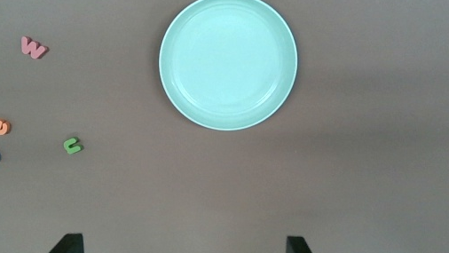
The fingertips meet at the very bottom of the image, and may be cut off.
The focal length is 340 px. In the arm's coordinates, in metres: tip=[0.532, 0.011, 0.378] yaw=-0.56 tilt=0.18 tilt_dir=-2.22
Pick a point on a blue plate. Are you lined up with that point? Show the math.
Blue plate: pixel (229, 52)
Going straight down, the gripper lands at: (204, 85)
Error right in the picture ≈ 0.037 m
Error up in the picture ≈ 0.048 m
Picture right, in the arm's axes = (cos(yaw), sin(yaw)) = (cos(-0.56), sin(-0.56)) = (0.847, -0.531)
Picture up, in the arm's axes = (-sin(yaw), cos(yaw)) = (0.531, 0.847)
Move = error right × picture right + error up × picture up = 0.037 × (0.847, -0.531) + 0.048 × (0.531, 0.847) = (0.057, 0.021) m
Goal = tip + move = (0.532, 0.011) + (0.057, 0.021) = (0.589, 0.032) m
Distance to move = √(0.057² + 0.021²) = 0.061 m
Lined up (within 0.02 m)? 0.061 ≥ 0.02, so no
